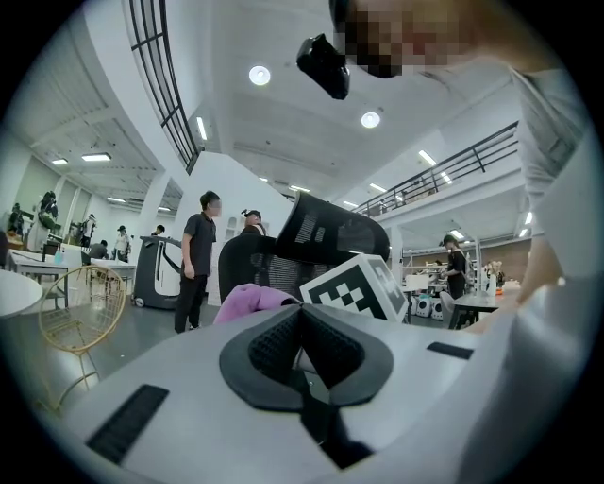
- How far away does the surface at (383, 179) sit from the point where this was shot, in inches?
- roughly 229.1 in
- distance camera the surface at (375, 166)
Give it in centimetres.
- roughly 512.6 cm
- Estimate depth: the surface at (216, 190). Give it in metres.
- roughly 2.939 m
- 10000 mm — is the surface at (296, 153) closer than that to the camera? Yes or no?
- yes
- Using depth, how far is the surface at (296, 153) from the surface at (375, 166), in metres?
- roughly 3.389 m
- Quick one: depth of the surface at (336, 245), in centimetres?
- roughly 34.5 cm
